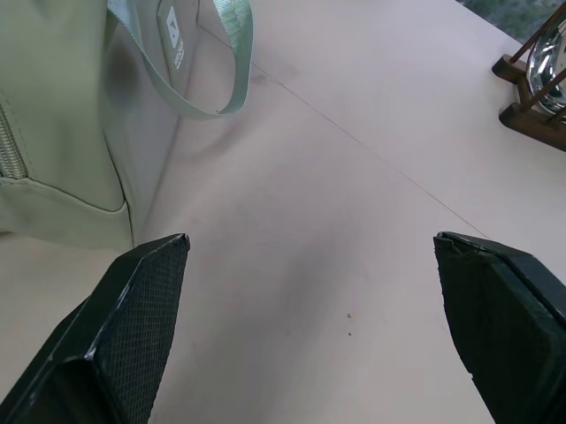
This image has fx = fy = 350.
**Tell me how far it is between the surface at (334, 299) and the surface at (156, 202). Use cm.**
13.4 centimetres

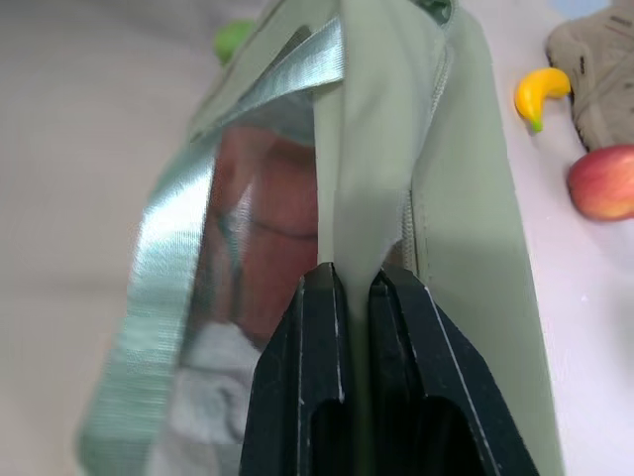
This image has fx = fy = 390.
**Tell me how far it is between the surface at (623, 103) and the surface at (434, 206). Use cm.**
51.4 centimetres

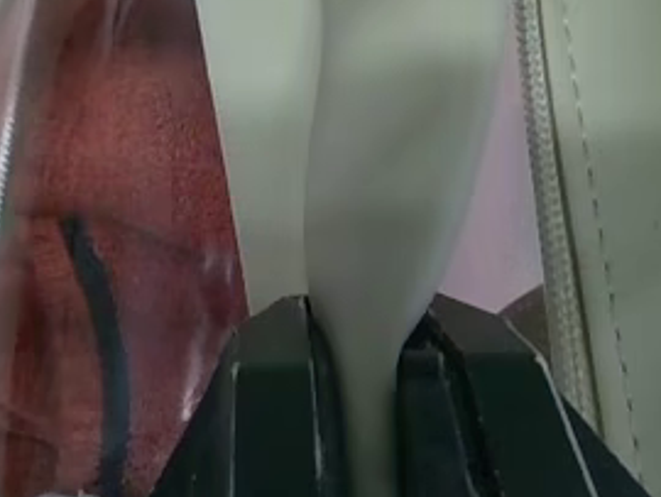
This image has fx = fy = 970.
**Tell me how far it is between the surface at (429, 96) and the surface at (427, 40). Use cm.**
0.6 centimetres

